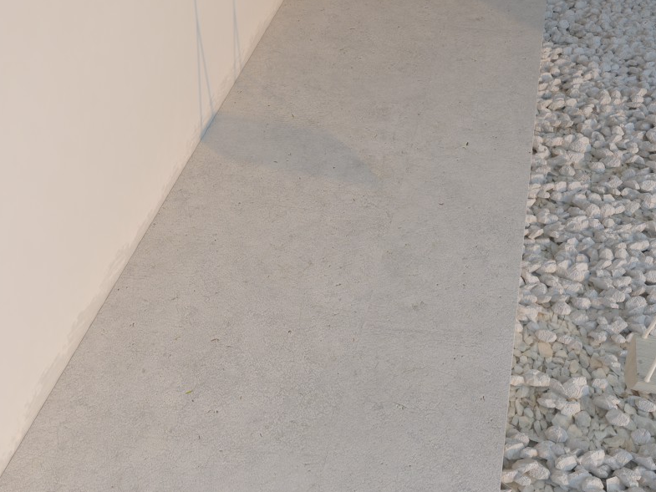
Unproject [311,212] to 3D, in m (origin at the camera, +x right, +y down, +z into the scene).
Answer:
(-0.05, -0.10, 2.27)

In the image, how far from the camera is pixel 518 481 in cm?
164

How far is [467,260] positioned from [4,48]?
4.25 feet

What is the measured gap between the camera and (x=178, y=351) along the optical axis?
1856 millimetres

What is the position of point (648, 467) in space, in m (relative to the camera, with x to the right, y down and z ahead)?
(0.76, 0.52, 1.68)

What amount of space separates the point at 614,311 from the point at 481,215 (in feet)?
1.61

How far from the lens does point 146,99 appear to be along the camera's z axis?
2041 millimetres

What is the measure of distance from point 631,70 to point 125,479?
249cm

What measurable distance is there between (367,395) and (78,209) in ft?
2.66

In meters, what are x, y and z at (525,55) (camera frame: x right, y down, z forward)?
(0.78, -0.74, 3.01)

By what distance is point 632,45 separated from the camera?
3141 millimetres

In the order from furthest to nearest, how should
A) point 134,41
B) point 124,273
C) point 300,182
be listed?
1. point 300,182
2. point 124,273
3. point 134,41

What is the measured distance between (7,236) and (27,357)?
0.30m

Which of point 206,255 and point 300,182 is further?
point 300,182

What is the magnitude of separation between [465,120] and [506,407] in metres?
1.22

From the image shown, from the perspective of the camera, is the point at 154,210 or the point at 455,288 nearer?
the point at 455,288

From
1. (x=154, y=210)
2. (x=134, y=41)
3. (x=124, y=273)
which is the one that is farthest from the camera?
(x=154, y=210)

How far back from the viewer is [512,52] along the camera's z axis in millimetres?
3028

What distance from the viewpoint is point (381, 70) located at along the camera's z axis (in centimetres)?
288

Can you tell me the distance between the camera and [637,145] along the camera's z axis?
8.68ft

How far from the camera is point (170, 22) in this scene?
2122mm

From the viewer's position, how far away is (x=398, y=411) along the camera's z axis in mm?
1746

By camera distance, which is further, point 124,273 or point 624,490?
point 124,273
